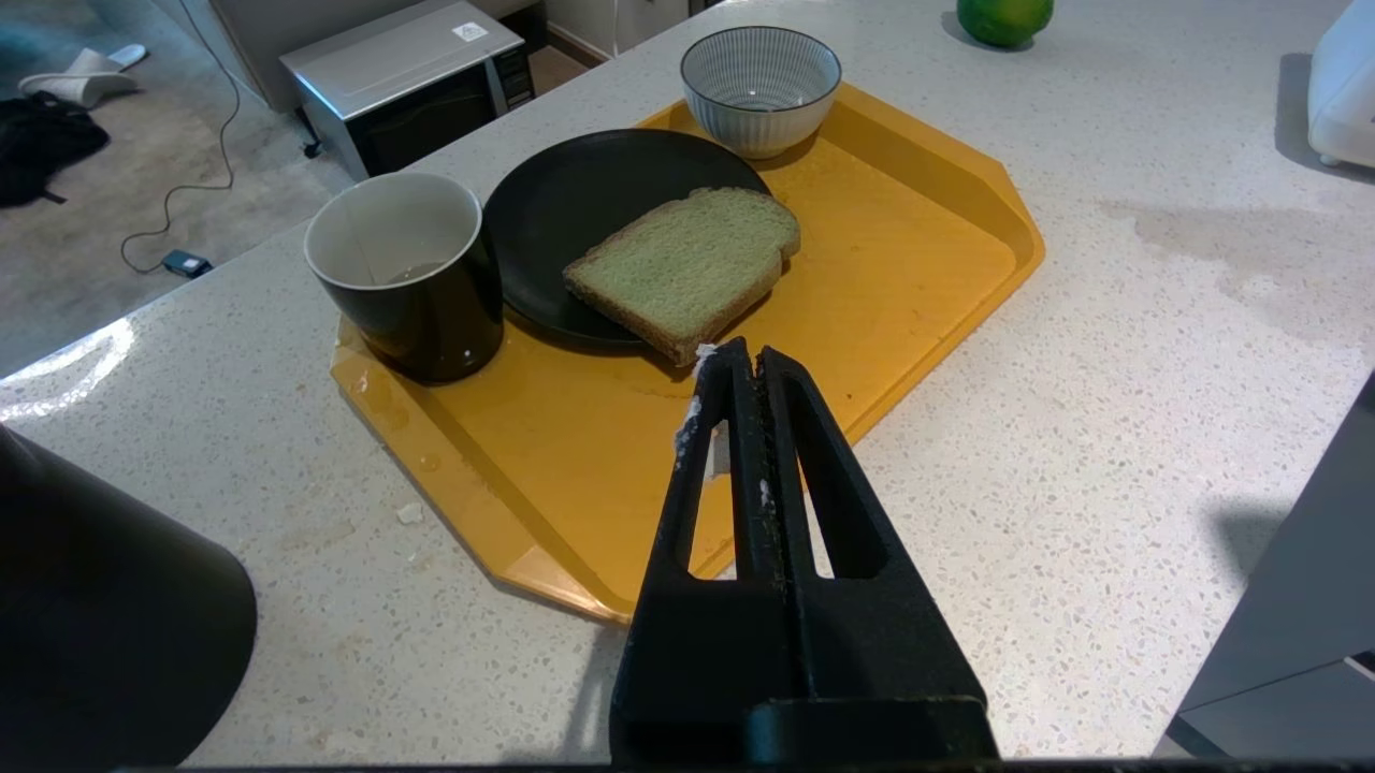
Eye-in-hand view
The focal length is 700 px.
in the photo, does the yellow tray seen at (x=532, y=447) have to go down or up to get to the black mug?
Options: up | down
up
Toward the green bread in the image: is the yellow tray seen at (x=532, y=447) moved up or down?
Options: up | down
up
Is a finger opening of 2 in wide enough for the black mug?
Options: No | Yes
No
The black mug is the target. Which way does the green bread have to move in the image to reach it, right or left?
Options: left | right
left
